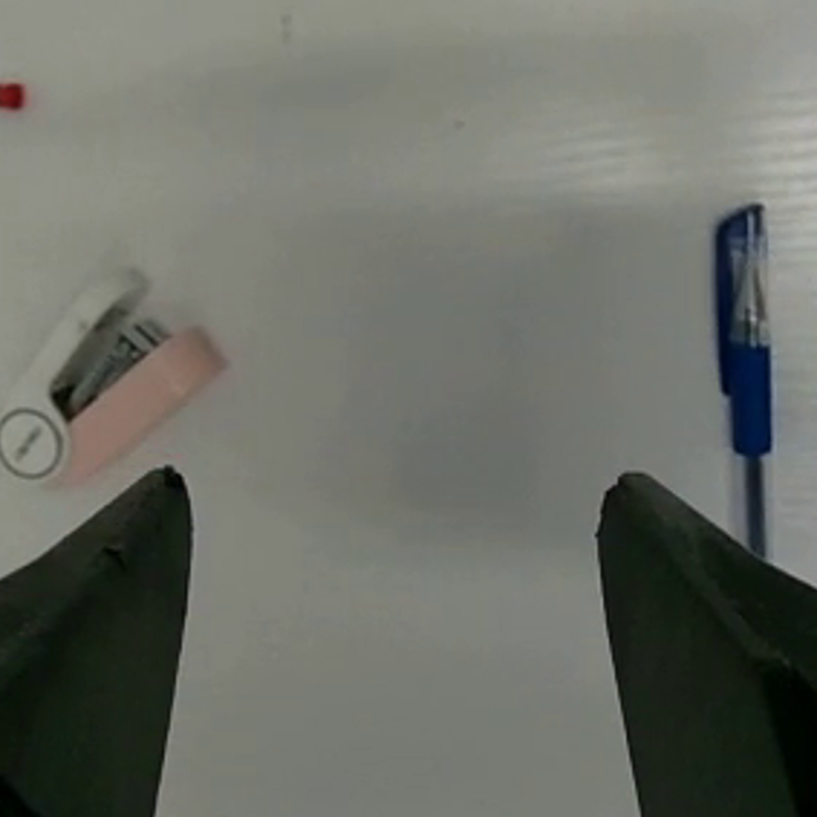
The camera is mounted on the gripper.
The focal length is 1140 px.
How long is the pink stapler @ [111, 373], as best you can tell?
0.061 m.

Verify: width of the pink stapler @ [111, 373] > 0.02 m? True or false?
True.

Where along the depth axis is the pink stapler @ [111, 373], counting from the camera?
0.325 m.

